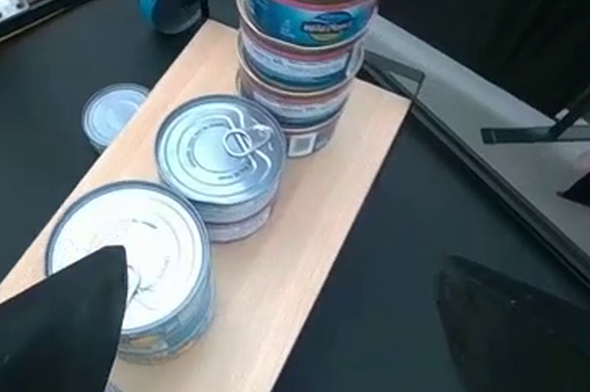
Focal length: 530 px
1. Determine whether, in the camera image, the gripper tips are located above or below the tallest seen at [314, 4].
below
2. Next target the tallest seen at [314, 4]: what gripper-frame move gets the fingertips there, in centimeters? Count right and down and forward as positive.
(3.0, -4.4, 19.5)
